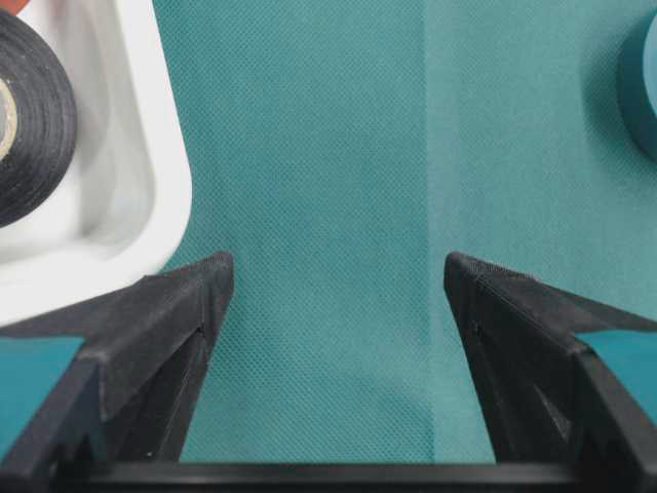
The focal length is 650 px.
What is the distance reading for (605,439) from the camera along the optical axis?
0.285 feet

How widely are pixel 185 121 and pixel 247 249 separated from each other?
49 mm

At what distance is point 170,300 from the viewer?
0.124m

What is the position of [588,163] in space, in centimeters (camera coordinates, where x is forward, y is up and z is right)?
(23.3, 2.8, 9.7)

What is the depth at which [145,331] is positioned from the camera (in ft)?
0.366

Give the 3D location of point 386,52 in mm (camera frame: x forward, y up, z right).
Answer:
(231, 67, 24)

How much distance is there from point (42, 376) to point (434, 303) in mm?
153

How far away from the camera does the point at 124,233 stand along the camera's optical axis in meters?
0.207

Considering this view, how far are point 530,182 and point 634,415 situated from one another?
6.05 inches

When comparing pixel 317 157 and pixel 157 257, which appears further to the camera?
pixel 317 157

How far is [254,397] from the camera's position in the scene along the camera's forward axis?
214mm

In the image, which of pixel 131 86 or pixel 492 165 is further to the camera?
pixel 492 165

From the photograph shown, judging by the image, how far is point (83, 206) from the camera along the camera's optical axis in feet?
0.706

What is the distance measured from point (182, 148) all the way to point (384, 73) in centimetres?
8.5

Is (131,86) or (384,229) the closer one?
(131,86)

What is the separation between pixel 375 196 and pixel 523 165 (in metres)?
0.054

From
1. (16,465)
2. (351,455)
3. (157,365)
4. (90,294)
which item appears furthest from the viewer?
(351,455)

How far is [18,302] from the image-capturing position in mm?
173

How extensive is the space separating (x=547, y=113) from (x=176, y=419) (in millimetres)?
172

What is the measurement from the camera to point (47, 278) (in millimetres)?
175

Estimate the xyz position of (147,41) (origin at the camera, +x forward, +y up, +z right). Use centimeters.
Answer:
(18.2, 5.6, -4.8)

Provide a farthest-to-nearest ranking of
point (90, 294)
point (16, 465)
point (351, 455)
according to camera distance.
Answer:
1. point (351, 455)
2. point (90, 294)
3. point (16, 465)

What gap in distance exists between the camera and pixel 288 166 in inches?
8.81
